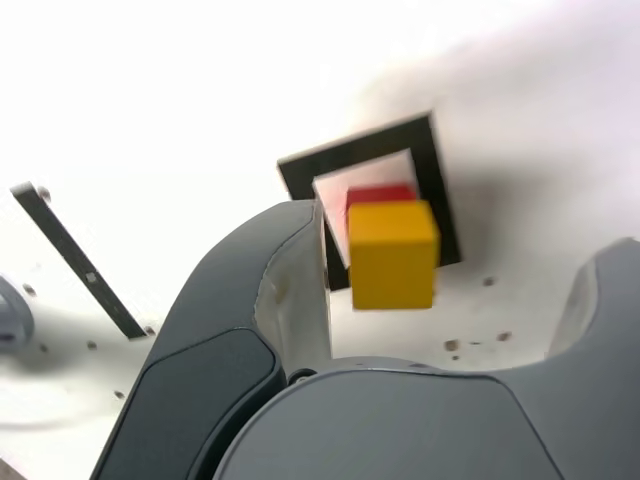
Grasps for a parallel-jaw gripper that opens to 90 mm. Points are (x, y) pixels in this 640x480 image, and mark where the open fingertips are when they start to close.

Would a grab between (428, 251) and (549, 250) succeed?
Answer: No

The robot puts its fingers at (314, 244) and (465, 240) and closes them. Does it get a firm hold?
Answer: Yes

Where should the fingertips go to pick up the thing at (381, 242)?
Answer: [[331, 248], [448, 241]]

